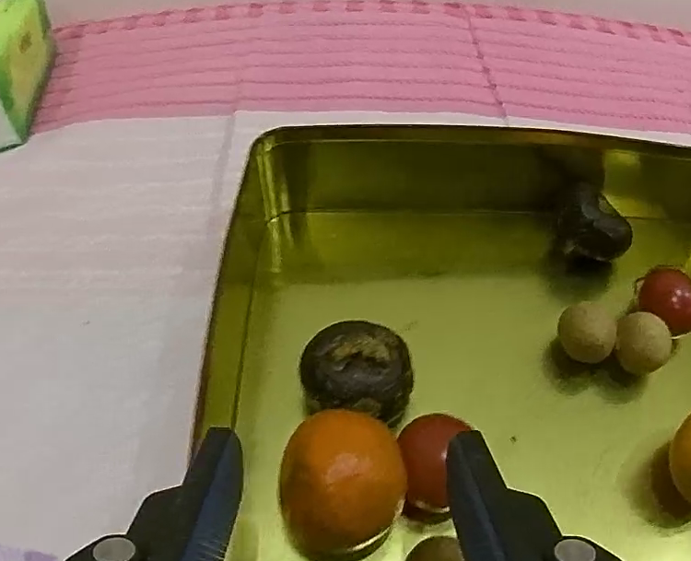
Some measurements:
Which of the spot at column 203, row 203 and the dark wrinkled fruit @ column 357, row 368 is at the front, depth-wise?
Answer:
dark wrinkled fruit @ column 357, row 368
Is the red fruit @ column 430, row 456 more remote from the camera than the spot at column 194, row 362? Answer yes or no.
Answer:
No.
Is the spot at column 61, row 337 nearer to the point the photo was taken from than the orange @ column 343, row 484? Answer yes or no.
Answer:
No.
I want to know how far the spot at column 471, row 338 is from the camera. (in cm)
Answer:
21.8
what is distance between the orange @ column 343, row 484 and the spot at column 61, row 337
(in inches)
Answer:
5.7
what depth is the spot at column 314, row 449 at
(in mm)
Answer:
147
